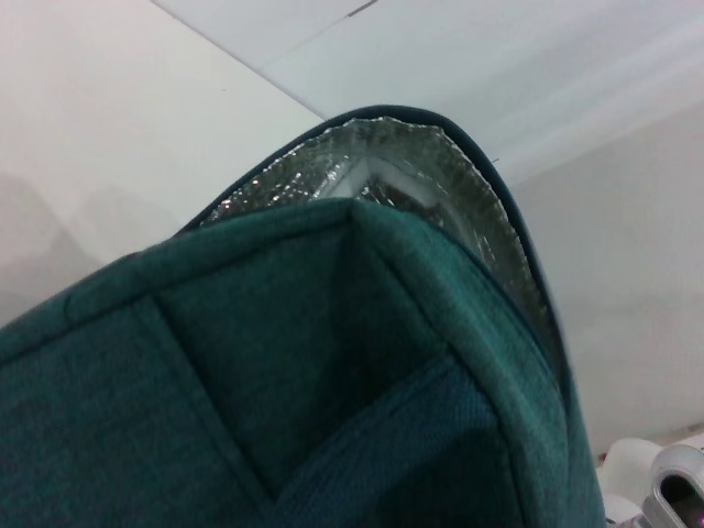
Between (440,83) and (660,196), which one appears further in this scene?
(660,196)

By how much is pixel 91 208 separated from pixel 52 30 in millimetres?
107

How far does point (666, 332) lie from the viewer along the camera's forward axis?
4.981ft

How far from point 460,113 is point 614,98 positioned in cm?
36.6

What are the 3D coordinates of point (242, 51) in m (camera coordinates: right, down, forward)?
(-0.090, -0.190, 0.592)

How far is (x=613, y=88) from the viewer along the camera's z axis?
1.094 meters

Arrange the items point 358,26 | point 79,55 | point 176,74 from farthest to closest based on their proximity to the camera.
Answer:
point 358,26 → point 176,74 → point 79,55

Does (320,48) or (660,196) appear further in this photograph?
(660,196)

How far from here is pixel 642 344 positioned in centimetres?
153.2

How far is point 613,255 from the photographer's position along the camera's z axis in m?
1.497

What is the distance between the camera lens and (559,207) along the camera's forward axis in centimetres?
149.2

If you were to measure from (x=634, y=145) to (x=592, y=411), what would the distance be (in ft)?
2.021

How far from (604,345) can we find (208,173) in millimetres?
1317

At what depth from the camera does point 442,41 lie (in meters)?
0.710

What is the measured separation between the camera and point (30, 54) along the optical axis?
32.3 centimetres

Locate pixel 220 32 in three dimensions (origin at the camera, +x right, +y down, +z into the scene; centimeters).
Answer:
(-10.2, -19.3, 55.2)

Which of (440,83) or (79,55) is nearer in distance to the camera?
(79,55)

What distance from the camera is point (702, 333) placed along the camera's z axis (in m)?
1.507

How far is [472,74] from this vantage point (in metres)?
0.824

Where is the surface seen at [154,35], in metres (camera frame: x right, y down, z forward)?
(-0.131, -0.160, 0.465)

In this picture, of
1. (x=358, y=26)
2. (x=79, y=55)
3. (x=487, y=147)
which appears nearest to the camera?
(x=79, y=55)

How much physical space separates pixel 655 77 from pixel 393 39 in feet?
2.151

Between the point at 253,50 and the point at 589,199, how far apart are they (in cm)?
107.8
